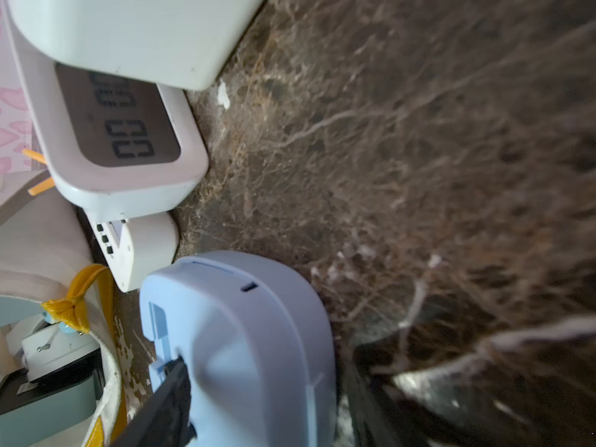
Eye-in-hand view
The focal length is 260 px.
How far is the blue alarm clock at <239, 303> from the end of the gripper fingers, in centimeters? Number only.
3.2

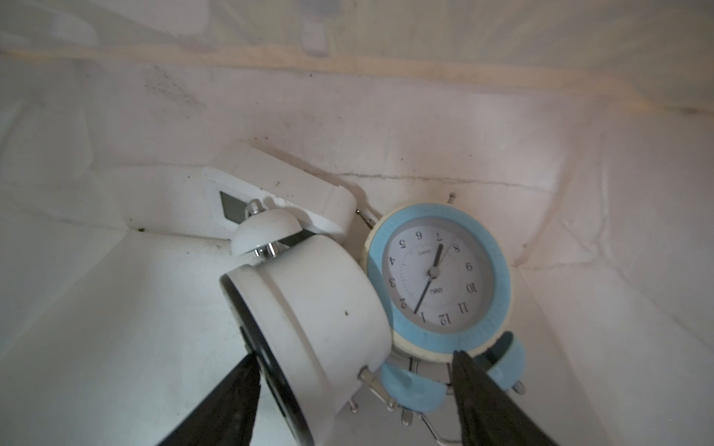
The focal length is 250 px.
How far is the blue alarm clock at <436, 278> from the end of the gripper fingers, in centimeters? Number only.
6.5

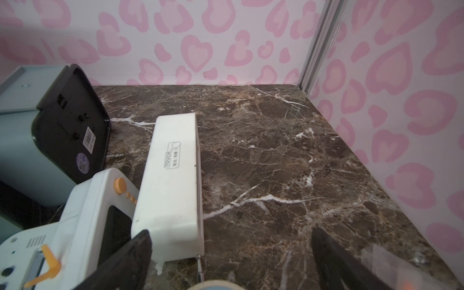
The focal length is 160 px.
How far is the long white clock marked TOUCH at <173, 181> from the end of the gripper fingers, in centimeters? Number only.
6.6

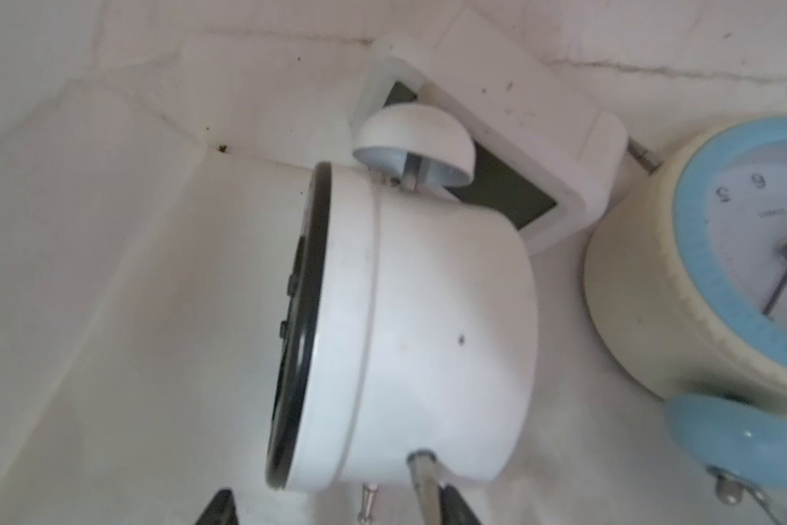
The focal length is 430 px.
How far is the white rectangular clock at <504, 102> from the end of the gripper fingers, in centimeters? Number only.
10.5

